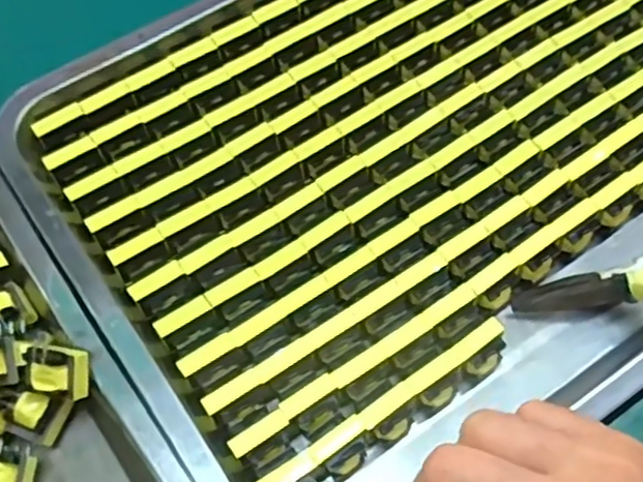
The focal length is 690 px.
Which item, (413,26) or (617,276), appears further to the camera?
(413,26)

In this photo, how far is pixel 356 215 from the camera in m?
0.318

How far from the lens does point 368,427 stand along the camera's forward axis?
0.873 feet

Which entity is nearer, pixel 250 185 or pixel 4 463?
pixel 4 463

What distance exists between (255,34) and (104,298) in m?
0.160

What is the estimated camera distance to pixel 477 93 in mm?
349

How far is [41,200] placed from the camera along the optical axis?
1.082 feet

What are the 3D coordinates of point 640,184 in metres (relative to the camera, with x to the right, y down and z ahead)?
(0.150, -0.026, 0.319)

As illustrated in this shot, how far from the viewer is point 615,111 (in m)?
0.342

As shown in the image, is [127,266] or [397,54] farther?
[397,54]

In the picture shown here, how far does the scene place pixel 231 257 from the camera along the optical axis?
313mm

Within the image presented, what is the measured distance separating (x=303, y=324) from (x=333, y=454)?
0.194 ft

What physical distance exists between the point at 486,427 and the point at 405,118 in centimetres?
18.0

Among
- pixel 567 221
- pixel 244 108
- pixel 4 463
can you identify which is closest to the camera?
pixel 4 463

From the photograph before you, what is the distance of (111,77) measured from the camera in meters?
0.364

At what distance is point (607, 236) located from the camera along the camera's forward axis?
1.078 ft

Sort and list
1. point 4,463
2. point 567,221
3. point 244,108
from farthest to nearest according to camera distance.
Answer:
point 244,108, point 567,221, point 4,463

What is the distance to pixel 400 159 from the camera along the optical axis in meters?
0.335

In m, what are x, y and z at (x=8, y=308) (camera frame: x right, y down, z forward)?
(-0.134, 0.031, 0.307)

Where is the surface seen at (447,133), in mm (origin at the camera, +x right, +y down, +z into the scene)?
(62, -50, 339)

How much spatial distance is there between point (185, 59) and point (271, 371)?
170 millimetres

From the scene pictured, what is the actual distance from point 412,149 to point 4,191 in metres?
0.190

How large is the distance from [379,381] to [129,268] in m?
0.121
